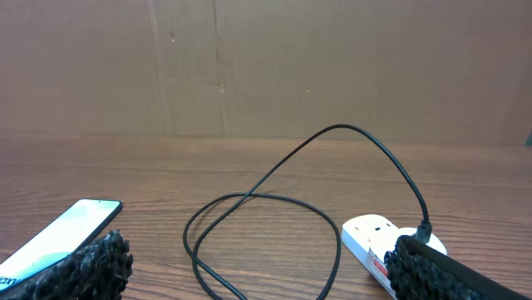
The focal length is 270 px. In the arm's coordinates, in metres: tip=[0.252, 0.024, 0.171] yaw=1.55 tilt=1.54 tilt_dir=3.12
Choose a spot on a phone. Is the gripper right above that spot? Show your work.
Phone: at (80, 223)
Spot straight below the gripper: below the image
Offset right in the image ~ -0.260 m
Offset up in the image ~ 0.217 m
Image right, in the arm's axes = (cos(yaw), sin(yaw)) = (cos(1.55), sin(1.55)) = (0.021, 1.000)
Image up, in the arm's axes = (-sin(yaw), cos(yaw)) = (-1.000, 0.021)
Move = offset right * image right + offset up * image up = -0.260 * (0.021, 1.000) + 0.217 * (-1.000, 0.021) = (-0.222, -0.255) m
Goal = tip + move = (0.252, 0.024) + (-0.222, -0.255) = (0.030, -0.231) m
Distance to move = sqrt((-0.222)**2 + (-0.255)**2) = 0.338 m
Lined up (within 0.02 m)? 0.338 >= 0.02, so no
